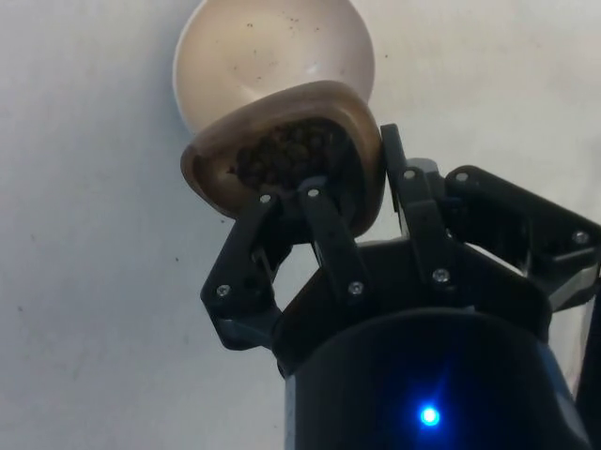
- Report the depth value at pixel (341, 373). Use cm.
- 11.4 centimeters.
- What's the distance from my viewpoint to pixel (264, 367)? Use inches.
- 21.4 inches.
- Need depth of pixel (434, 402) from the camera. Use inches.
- 4.1 inches.
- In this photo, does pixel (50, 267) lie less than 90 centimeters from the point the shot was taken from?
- Yes.
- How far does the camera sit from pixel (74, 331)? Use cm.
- 47.4 centimeters.
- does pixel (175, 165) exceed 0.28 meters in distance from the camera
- Yes.
